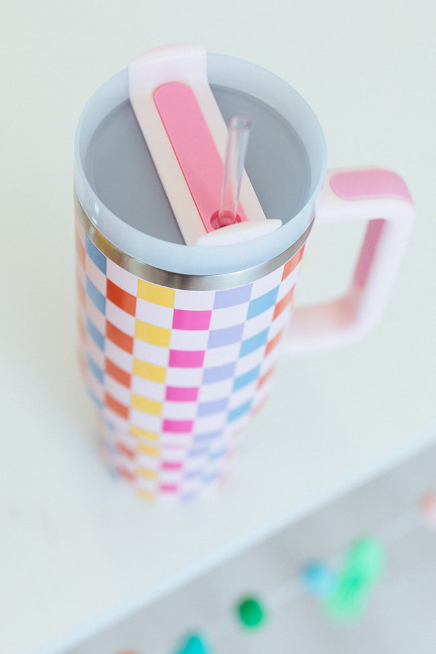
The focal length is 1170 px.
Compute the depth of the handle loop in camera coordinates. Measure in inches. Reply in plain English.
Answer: About 22.0 inches.
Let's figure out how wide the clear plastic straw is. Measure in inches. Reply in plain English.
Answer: 0.3 inches, roughly.
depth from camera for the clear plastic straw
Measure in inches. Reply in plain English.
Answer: It's 17.4 inches away.
